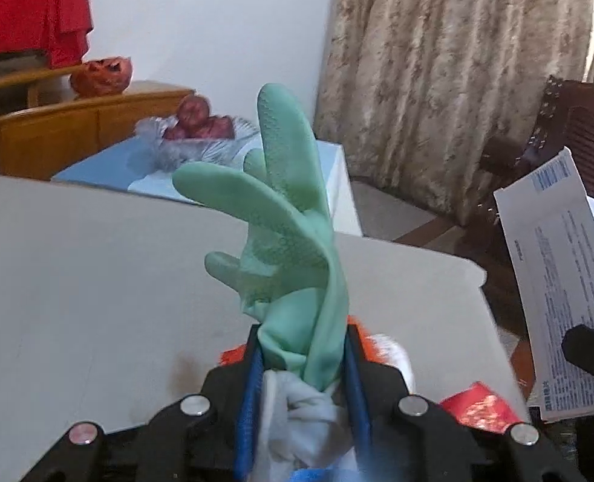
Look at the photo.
pixel [40, 150] z distance from camera (m) = 1.03
viewer distance to pixel [426, 54] (m) = 1.92
closest to lens, pixel [127, 52] or pixel [68, 171] = pixel [68, 171]
lens-to-pixel [581, 28] distance (m) = 1.25
pixel [488, 319] depth value (m) = 0.42
